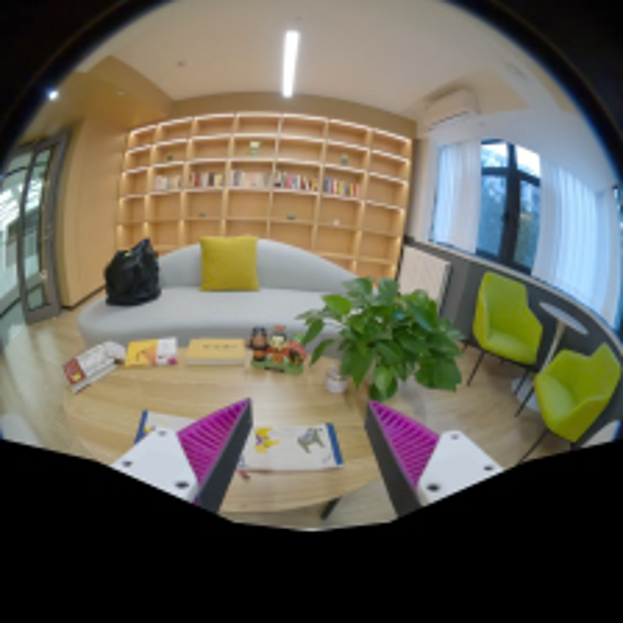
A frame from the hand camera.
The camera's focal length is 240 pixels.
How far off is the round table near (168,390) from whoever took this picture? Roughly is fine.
approx. 0.6 meters

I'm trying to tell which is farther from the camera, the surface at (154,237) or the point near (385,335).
the surface at (154,237)

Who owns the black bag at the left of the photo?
The photo doesn't show who owns the black bag.

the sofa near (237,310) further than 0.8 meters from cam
yes

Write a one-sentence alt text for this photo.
Fisheye view of a bright lounge with a wooden table, a leafy plant, lit shelves and two lime green chairs, with a gripper's purple-lined fingers in the foreground.

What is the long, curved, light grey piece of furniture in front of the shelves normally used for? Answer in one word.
Sitting

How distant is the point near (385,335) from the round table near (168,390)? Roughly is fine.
approx. 0.6 meters

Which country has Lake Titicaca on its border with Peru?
Bolivia

